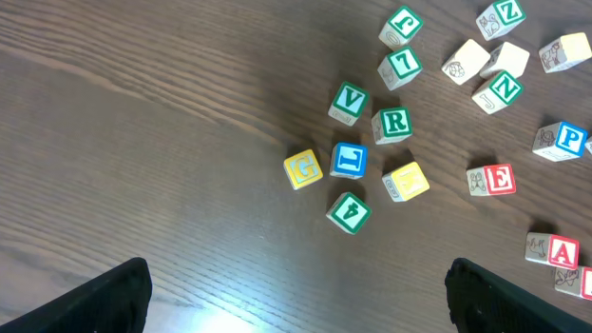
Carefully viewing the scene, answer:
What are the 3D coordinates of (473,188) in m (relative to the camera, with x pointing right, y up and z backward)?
(0.190, -0.024, -0.328)

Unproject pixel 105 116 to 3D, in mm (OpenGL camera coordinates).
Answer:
(-203, 53, -328)

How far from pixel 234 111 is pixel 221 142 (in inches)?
1.42

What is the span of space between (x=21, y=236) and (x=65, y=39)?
0.21 meters

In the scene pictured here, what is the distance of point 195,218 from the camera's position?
1.038 ft

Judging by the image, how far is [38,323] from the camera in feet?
0.19

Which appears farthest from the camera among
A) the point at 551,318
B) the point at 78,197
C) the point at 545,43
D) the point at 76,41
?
the point at 545,43

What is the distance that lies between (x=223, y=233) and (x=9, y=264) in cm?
21.0

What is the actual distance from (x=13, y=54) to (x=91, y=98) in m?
0.10

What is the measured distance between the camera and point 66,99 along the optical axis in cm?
32.9

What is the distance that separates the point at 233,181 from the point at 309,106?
0.12 metres

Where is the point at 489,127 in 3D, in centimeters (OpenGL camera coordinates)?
(21.9, 4.5, -34.7)

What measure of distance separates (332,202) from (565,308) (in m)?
0.27

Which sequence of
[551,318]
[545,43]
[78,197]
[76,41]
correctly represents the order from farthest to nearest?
[545,43] → [76,41] → [78,197] → [551,318]

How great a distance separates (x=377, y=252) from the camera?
0.32 metres

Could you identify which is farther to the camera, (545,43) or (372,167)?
(545,43)

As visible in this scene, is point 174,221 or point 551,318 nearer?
point 551,318

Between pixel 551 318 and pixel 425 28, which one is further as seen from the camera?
pixel 425 28

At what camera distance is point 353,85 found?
1.138ft

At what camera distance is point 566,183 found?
341 millimetres

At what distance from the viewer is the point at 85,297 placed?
6.8cm

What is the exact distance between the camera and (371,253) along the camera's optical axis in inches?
12.59

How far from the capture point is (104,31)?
34.3 cm
